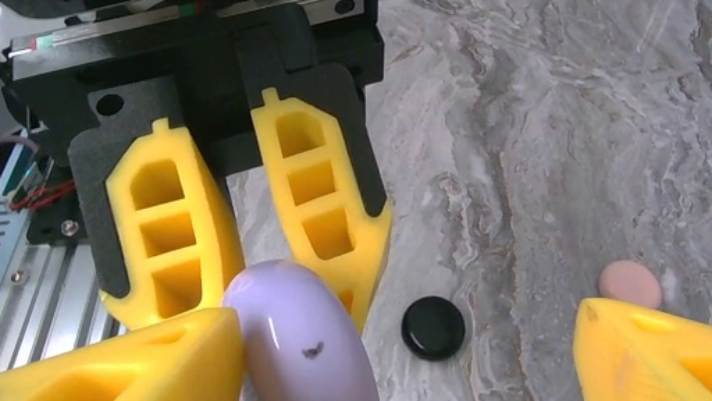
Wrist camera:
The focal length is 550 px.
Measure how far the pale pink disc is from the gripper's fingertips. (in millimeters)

410

